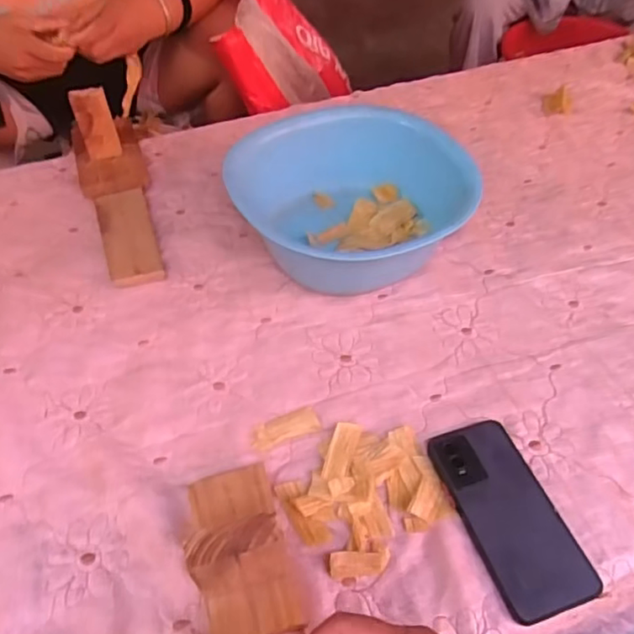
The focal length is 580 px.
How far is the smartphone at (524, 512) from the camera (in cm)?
49.7
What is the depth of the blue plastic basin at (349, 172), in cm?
69.1
